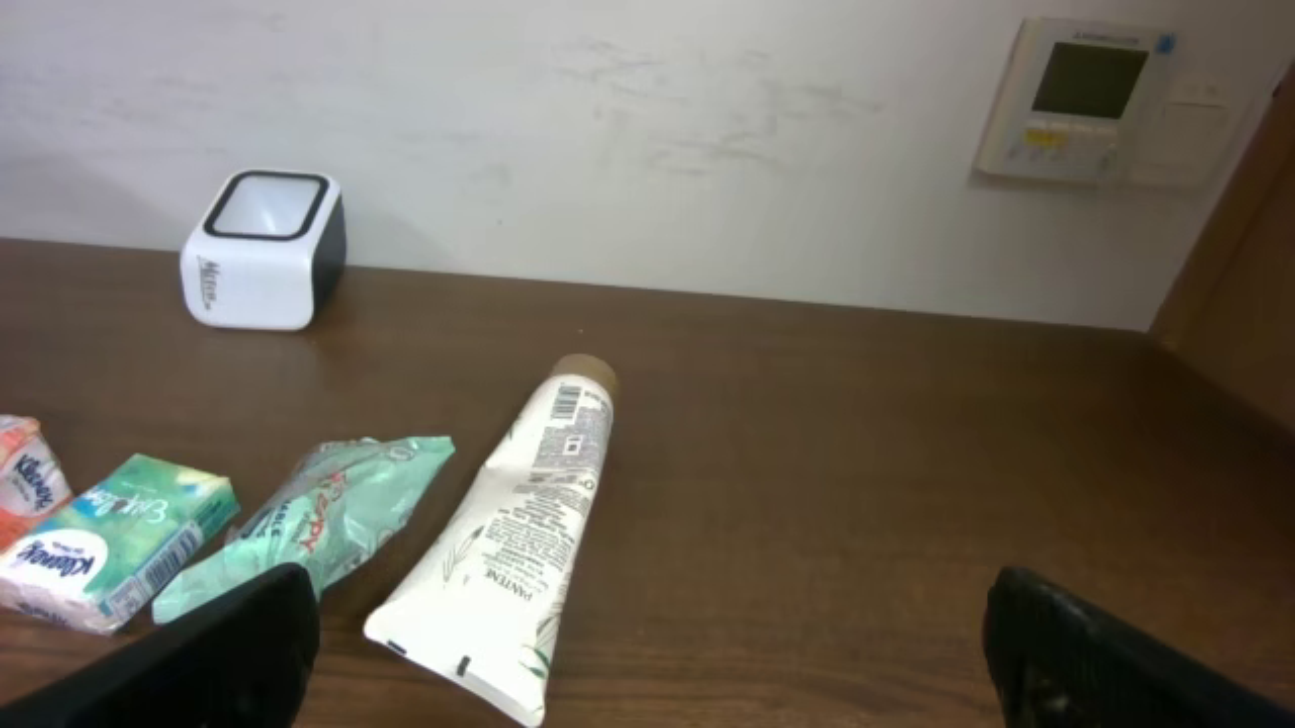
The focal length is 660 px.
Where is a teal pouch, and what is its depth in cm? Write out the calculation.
Position in the image: (338, 508)
Edges: (273, 498), (344, 575)
Span in pixels = √((344 - 273)² + (575 - 498)²) = 105 px
True span ≈ 4.5 cm
Depth = focal length × true span / span in pixels = 660 × 4.5 / 105 = 28.3 cm
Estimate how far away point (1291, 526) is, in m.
0.418
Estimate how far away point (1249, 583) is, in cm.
36.4
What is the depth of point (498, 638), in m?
0.247
